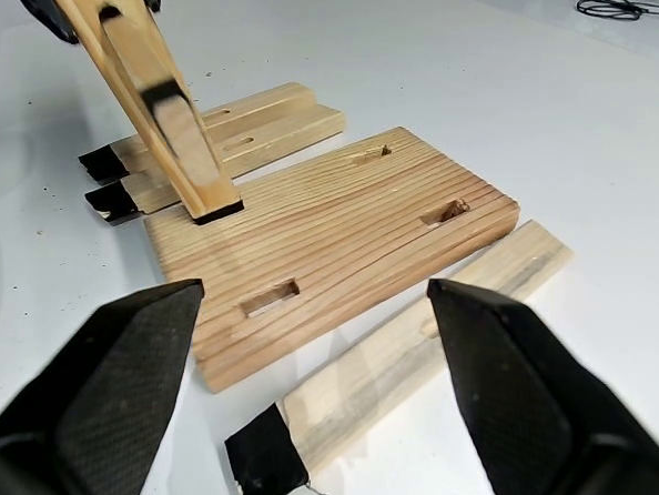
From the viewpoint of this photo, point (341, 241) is 0.218 meters away.
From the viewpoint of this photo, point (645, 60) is 0.435 meters away.
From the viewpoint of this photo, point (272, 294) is 0.196 meters away.
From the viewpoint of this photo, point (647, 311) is 0.201 meters away.
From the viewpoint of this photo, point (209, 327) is 0.178 meters away.
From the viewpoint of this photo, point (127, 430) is 0.063 meters away.
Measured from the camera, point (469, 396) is 0.077 meters away.
